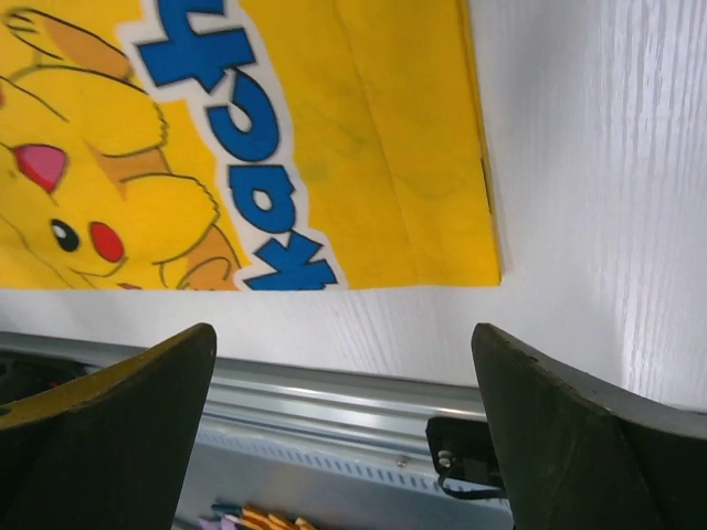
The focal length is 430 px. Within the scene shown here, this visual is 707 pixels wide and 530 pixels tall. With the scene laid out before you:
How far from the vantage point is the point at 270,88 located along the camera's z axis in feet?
0.675

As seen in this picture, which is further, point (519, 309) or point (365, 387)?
point (365, 387)

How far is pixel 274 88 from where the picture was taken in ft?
0.673

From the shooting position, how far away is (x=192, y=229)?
28.7 centimetres

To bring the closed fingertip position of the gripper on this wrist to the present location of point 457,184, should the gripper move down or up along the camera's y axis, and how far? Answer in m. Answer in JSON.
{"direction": "up", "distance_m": 0.060}

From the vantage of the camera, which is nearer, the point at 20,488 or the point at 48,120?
the point at 20,488

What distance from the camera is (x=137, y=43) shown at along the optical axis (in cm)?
21.6

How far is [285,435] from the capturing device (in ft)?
1.404

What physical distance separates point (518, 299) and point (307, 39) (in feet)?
0.548

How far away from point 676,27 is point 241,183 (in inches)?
8.07

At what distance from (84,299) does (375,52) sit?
0.364 meters

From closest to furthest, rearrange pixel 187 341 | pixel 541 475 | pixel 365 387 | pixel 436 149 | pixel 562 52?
pixel 541 475
pixel 187 341
pixel 562 52
pixel 436 149
pixel 365 387

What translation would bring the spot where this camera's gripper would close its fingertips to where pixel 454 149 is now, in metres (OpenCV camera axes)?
(0.049, -0.074, 0.045)

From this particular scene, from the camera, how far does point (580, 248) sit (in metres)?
0.204

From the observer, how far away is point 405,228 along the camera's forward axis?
0.751 feet

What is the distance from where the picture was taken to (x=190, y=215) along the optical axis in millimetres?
280

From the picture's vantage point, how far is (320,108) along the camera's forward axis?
0.666 ft

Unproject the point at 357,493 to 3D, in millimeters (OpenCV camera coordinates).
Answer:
(4, 233, 447)

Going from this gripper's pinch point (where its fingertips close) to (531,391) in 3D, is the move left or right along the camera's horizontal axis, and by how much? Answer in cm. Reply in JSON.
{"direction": "right", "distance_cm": 4.6}

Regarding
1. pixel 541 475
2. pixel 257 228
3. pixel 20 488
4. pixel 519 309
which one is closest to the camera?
pixel 20 488

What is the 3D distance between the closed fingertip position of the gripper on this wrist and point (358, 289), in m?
0.123

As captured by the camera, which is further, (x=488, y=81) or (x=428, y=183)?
(x=428, y=183)

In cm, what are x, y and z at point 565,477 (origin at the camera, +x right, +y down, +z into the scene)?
(4.3, 4.2, 8.6)

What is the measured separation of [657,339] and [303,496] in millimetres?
422

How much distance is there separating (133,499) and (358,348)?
0.728ft

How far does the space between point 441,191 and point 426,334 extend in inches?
4.07

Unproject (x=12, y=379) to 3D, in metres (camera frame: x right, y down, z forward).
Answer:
(-0.412, 0.134, 0.517)
